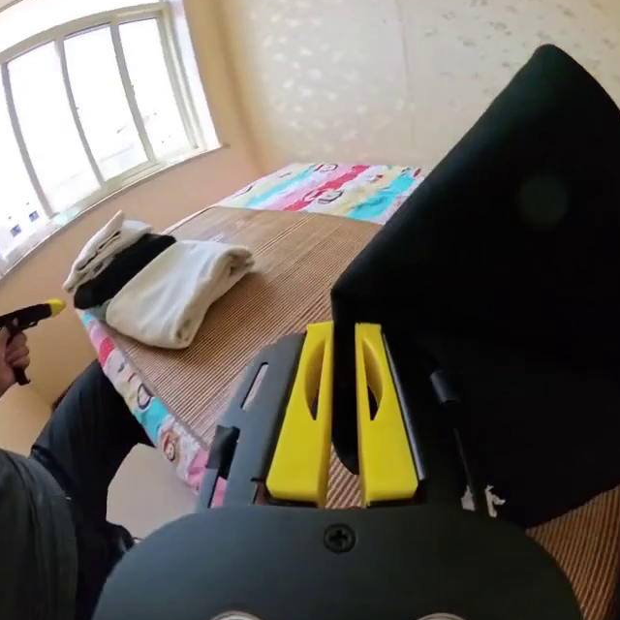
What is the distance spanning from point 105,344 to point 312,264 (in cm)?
65.6

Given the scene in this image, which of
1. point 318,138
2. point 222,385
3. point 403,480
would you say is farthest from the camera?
point 318,138

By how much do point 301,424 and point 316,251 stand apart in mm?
726

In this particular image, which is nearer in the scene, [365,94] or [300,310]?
[300,310]

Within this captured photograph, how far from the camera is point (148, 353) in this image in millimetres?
582

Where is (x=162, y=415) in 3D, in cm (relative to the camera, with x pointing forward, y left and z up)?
(45.0, 28.3, -19.1)

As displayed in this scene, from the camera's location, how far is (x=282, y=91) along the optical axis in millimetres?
1519

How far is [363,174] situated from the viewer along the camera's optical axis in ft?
4.26

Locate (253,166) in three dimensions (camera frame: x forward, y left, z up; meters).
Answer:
(2.017, 0.470, 1.156)

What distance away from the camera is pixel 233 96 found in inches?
67.08

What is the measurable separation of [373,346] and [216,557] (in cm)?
8.3

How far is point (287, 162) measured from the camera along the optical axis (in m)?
1.88

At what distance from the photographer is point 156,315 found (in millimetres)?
584

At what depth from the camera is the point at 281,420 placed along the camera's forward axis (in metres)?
0.07

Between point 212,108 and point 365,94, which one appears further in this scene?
point 212,108

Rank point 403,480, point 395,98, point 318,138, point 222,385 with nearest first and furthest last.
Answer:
1. point 403,480
2. point 222,385
3. point 395,98
4. point 318,138

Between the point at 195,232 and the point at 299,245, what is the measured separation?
0.59 m

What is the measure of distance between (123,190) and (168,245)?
3.637 feet

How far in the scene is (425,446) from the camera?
0.204ft

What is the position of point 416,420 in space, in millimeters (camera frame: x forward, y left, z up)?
(69, -30, -31)

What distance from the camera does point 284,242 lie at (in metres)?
0.85

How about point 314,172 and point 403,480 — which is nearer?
point 403,480
